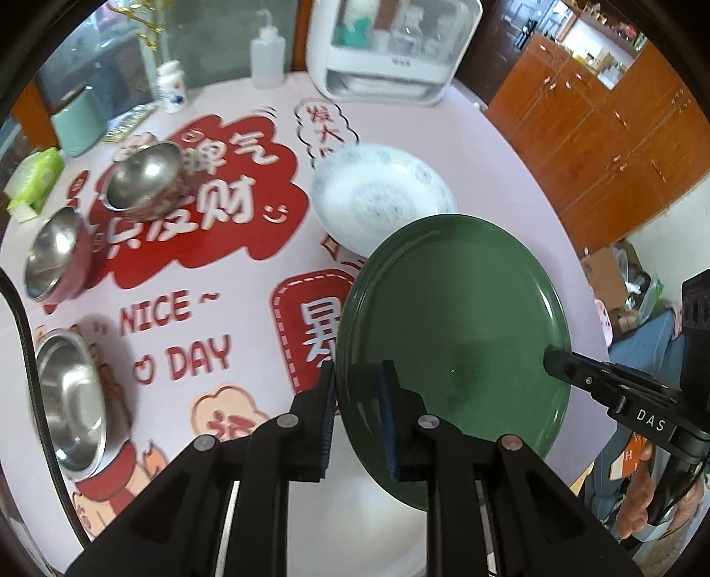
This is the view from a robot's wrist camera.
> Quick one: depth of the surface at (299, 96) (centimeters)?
About 38.0 centimeters.
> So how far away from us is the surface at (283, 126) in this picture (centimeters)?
About 34.5 centimeters.
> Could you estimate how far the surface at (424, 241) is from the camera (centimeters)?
About 14.6 centimeters.
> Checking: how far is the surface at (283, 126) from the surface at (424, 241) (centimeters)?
About 33.9 centimeters.
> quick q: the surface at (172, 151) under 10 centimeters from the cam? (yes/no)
No.
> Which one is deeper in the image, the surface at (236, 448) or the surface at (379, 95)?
The surface at (379, 95).
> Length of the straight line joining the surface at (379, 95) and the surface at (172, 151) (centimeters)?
About 36.0 centimeters.
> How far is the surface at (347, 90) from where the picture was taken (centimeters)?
About 37.0 centimeters.
